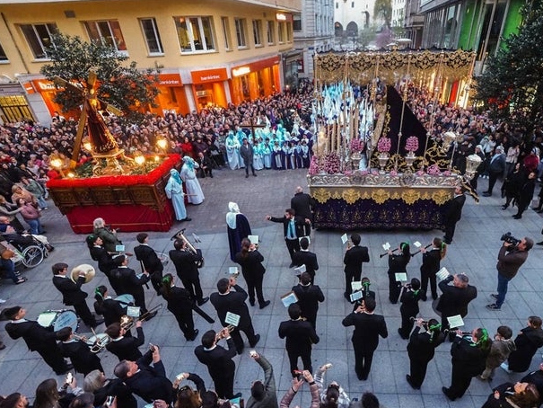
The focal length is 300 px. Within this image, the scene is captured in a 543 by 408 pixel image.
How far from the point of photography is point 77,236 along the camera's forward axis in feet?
36.3

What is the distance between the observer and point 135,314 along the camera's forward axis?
208 inches

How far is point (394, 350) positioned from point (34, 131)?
23.0 metres

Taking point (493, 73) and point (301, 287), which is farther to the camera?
point (493, 73)

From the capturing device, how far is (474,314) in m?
6.25

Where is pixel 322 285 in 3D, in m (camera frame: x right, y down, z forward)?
(1.31, 2.06, 7.54)

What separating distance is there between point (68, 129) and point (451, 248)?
19.8 meters

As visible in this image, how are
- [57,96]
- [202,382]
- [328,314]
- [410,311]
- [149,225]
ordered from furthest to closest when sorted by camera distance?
[57,96] → [149,225] → [328,314] → [410,311] → [202,382]

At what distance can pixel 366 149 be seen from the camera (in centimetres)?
1223

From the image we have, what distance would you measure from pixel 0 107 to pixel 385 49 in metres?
27.4

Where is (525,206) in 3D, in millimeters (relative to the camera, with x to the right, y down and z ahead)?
(8181, 76, 9139)

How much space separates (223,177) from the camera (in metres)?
14.7

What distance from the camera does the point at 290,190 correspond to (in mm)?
12678

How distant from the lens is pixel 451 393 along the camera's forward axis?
15.4 feet

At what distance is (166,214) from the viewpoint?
10728 mm

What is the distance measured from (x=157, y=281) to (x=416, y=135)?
30.5 ft

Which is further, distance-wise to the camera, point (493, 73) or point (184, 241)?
point (493, 73)

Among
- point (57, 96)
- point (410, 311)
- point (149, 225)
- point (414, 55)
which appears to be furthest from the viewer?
point (57, 96)

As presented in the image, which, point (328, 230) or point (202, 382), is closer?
point (202, 382)

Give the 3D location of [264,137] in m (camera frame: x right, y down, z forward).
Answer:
(-0.30, -3.26, 14.94)

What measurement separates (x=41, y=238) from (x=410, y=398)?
1094 centimetres

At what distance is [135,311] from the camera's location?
5.40 meters

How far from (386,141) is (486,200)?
16.4ft
